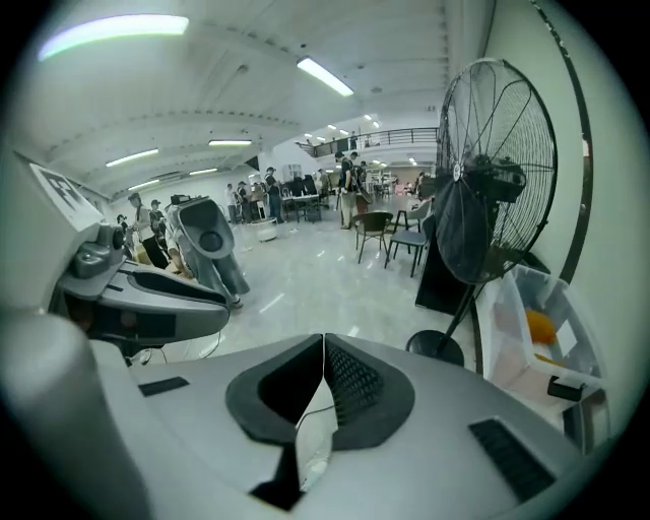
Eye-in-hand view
depth margin the point at [285, 191] over the point at [283, 302] ... 3.0 meters
viewer distance to the point at [295, 249] ... 2.7 meters
the point at [255, 275] or the point at [223, 183] farther away ... the point at [223, 183]
depth at the point at [192, 179] ... 3.9 meters
estimated 3D distance, the point at [283, 302] to the point at [192, 179] ... 5.6 meters
d(the point at [255, 275], the point at [285, 191]) ... 3.4 meters
the point at [310, 266] camera depth ... 2.1 meters
range the point at [310, 266] to the point at [295, 249] ... 0.7 meters
